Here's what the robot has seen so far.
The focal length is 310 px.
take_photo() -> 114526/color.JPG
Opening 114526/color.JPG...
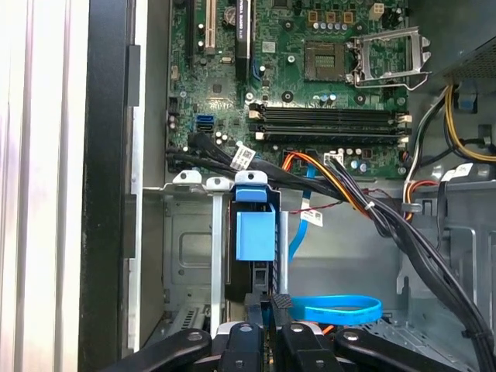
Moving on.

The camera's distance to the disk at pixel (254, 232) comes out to 16 cm.
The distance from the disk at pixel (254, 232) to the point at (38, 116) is 29 cm.
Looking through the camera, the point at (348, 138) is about 29 cm away.
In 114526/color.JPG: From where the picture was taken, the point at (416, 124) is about 32 cm away.
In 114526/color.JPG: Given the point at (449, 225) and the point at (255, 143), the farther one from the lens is the point at (255, 143).
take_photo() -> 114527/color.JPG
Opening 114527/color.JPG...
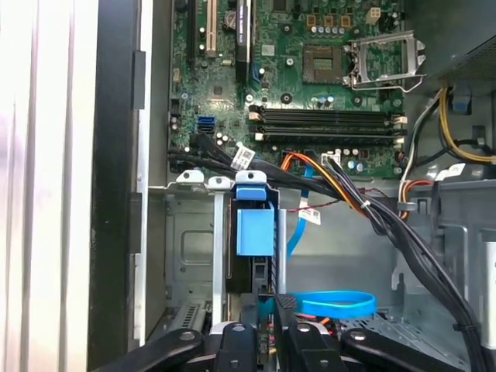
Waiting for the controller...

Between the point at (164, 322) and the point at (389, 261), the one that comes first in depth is the point at (164, 322).
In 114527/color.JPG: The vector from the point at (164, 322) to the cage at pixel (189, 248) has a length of 8 cm.
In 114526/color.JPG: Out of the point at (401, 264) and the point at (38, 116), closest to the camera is the point at (401, 264).
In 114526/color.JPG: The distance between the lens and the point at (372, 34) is 31 cm.
